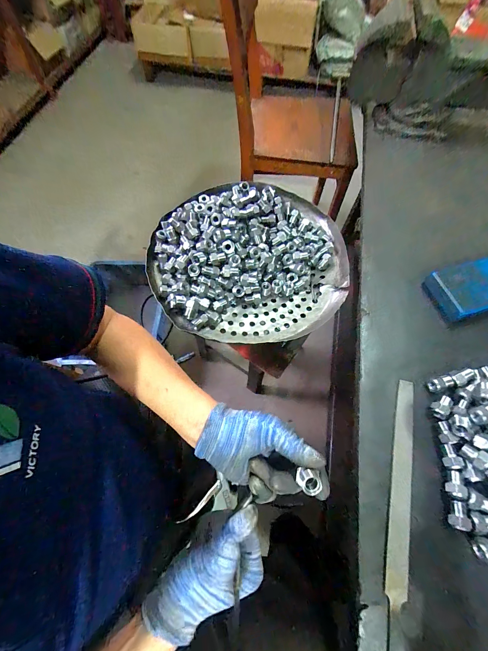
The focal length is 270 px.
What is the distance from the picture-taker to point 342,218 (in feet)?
3.335

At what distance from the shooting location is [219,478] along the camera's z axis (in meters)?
0.459

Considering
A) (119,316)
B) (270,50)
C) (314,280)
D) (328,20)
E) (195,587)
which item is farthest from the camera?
(270,50)

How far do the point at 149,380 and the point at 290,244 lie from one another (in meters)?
0.374

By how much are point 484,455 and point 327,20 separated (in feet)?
7.626

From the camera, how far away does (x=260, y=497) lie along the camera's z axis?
276 millimetres

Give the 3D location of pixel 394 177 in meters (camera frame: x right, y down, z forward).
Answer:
(0.438, -0.431, 0.793)

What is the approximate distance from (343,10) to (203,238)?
2.037 metres

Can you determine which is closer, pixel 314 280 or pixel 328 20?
pixel 314 280

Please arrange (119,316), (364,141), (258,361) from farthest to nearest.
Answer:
(364,141) > (258,361) > (119,316)

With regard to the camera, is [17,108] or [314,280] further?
[17,108]

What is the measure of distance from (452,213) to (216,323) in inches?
31.45

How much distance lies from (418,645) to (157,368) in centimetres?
41.0

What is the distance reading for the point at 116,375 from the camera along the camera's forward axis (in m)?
0.323

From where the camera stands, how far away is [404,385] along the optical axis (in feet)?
1.325

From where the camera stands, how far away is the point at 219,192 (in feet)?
1.946

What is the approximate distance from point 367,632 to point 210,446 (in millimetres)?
264

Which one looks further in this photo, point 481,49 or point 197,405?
point 481,49

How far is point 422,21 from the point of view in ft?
1.792

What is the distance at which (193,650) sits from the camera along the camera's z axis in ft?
1.261

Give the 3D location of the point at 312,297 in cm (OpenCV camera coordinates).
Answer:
(13.5, -5.4, 53.2)

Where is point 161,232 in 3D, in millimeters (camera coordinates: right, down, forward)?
(-162, -183, 534)

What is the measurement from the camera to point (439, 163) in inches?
29.07
